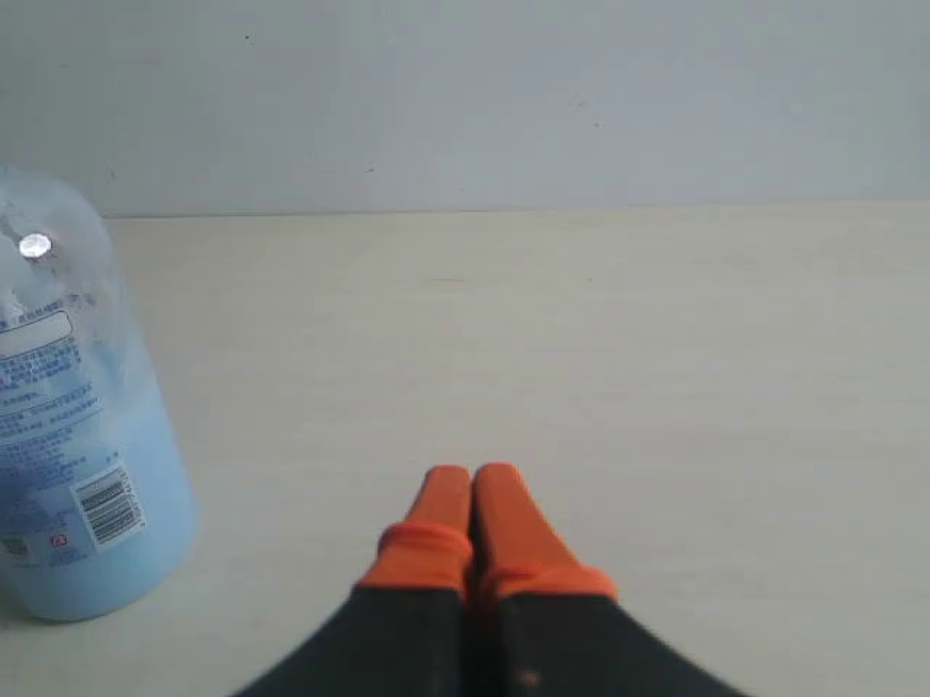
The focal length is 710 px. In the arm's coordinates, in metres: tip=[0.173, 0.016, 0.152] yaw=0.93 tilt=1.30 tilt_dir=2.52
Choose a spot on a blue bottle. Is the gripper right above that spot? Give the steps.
Blue bottle: at (73, 437)
Going straight down, the gripper lands: below the picture
Gap right in the picture ≈ -0.151 m
Gap up in the picture ≈ 0.117 m
Picture right, in the arm's axes = (cos(yaw), sin(yaw)) = (cos(0.93), sin(0.93)) = (0.598, 0.802)
Picture up, in the arm's axes = (-sin(yaw), cos(yaw)) = (-0.802, 0.598)
Move = gap right * picture right + gap up * picture up = -0.151 * (0.598, 0.802) + 0.117 * (-0.802, 0.598) = (-0.184, -0.051) m
Goal = tip + move = (0.173, 0.016) + (-0.184, -0.051) = (-0.011, -0.035) m
Distance to move = sqrt((-0.184)^2 + (-0.051)^2) = 0.191 m
Lined up (within 0.02 m)? 0.191 >= 0.02, so no
